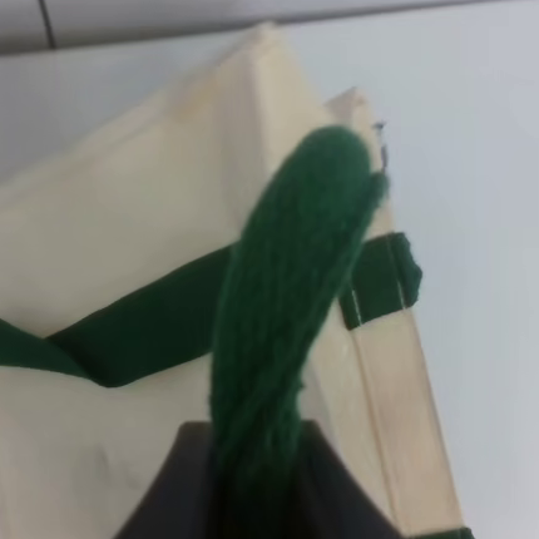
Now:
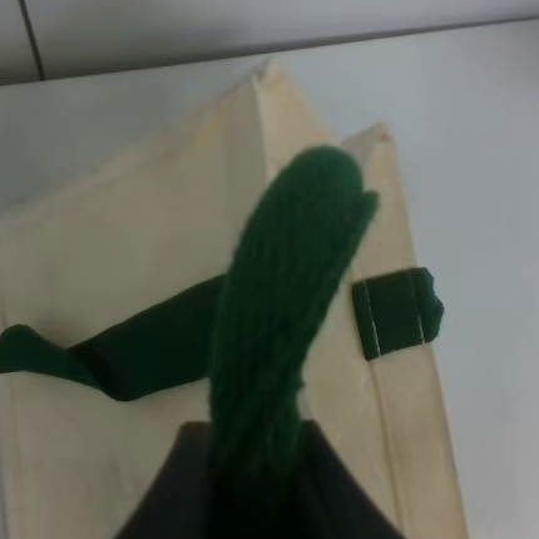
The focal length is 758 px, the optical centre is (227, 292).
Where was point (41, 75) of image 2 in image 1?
[52, 44]
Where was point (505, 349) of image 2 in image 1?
[530, 346]
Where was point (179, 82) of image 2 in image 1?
[195, 55]
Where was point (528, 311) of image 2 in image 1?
out of view
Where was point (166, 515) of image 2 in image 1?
on the gripper
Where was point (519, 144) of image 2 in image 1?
out of view
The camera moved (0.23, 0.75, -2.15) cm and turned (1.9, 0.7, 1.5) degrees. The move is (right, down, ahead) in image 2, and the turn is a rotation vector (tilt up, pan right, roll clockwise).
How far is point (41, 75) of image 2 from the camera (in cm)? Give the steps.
In image 1: (52, 44)
Lens distortion: small
With the camera's turn undone = (52, 44) rotated by (-1.9, -0.7, -1.5) degrees = (38, 76)
Parallax in x = 38 − 41 = -3 px, too small to triangulate
Depth ≈ 52.0 cm
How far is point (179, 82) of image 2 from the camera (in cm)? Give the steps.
In image 1: (195, 55)
Lens distortion: small
With the camera's turn undone = (195, 55) rotated by (-1.9, -0.7, -1.5) degrees = (180, 83)
Parallax in x = 180 − 179 = 1 px, too small to triangulate
Depth ≈ 49.6 cm
